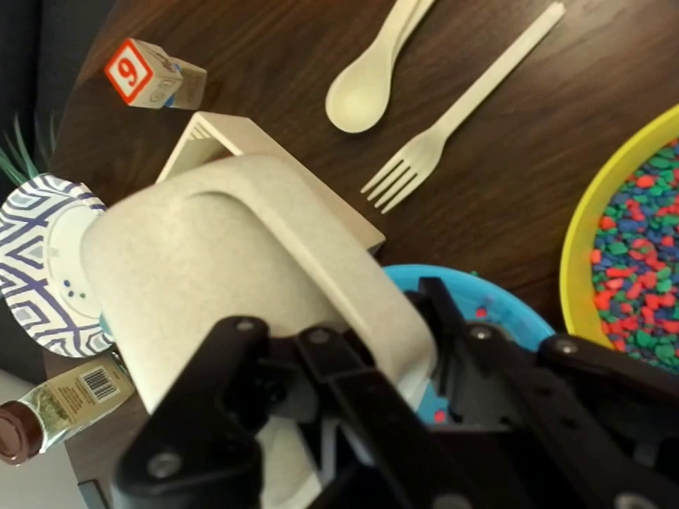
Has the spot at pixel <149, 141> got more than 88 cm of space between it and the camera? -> no
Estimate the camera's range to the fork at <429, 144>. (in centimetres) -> 32 cm, roughly.
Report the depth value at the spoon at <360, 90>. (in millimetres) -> Depth: 324 mm.
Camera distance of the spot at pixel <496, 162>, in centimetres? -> Maybe 32 cm.
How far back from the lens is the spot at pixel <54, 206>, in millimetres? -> Maybe 428 mm.
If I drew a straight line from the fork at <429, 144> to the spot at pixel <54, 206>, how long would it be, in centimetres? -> Straight line: 32 cm.
